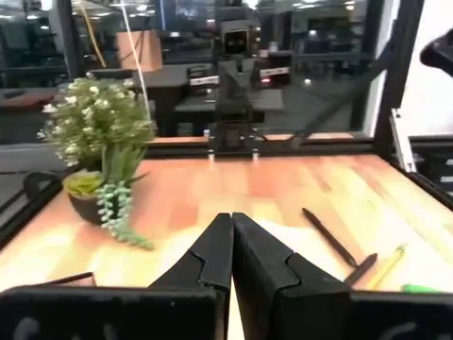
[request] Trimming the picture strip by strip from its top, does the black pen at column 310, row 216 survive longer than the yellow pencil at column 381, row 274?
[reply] No
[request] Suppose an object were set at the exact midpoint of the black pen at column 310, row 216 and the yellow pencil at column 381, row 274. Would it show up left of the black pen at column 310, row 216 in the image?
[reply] No
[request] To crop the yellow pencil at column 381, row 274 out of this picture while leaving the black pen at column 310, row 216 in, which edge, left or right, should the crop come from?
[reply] Right
